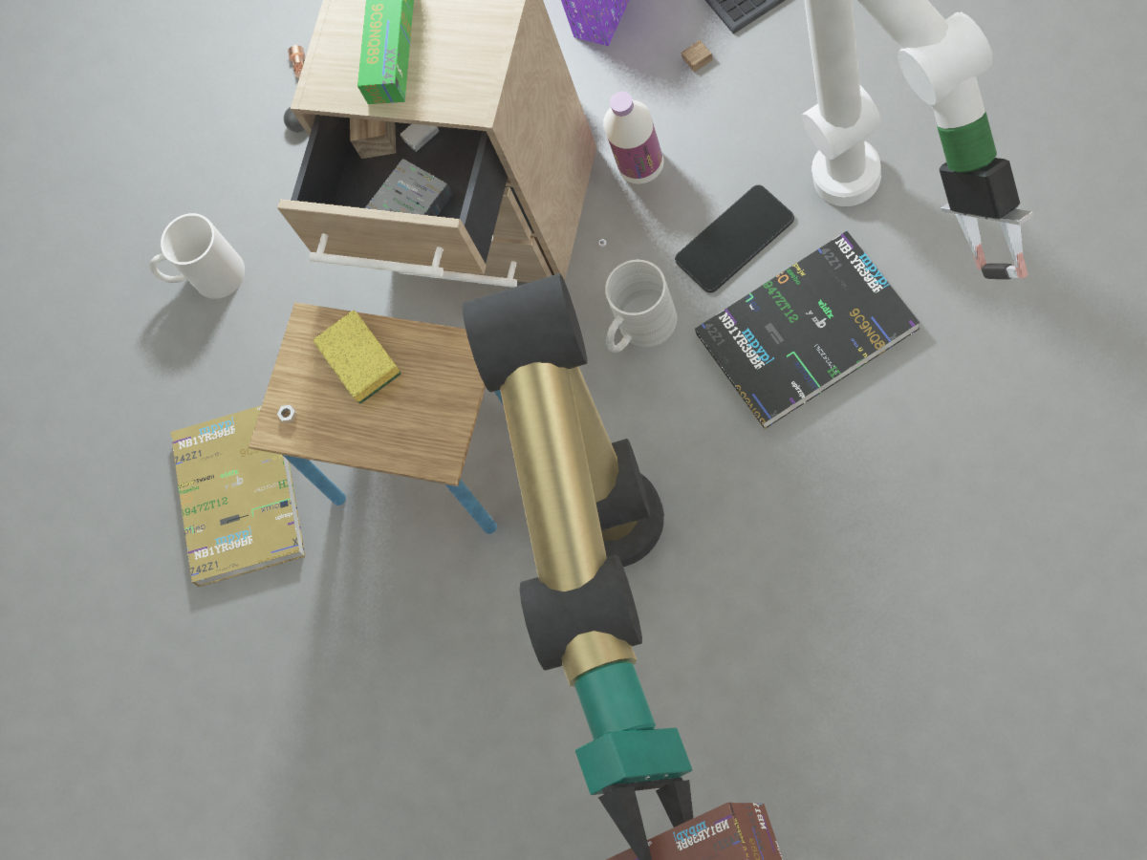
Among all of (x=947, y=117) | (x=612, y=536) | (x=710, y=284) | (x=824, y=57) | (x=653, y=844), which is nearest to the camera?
(x=653, y=844)

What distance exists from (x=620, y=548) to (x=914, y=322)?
481 millimetres

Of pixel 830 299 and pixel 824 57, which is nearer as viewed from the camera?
pixel 824 57

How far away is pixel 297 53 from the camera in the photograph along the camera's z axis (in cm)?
253.2

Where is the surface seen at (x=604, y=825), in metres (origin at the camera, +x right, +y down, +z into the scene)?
(0.038, 0.483, 2.067)

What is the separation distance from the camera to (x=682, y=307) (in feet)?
7.50

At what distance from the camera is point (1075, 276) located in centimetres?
219.3

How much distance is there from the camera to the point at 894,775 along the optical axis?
6.630 feet

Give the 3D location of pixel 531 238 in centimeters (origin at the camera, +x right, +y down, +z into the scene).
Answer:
(-5.4, -25.1, 221.5)

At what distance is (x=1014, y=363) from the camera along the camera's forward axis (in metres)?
2.17

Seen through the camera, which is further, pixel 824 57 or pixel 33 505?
pixel 33 505

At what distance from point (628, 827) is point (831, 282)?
851mm

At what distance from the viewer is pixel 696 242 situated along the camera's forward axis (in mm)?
2308

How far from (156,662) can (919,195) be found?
3.937ft

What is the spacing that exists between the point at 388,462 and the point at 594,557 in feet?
1.12

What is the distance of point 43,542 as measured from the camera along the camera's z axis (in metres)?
2.35

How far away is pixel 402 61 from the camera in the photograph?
1.98 m
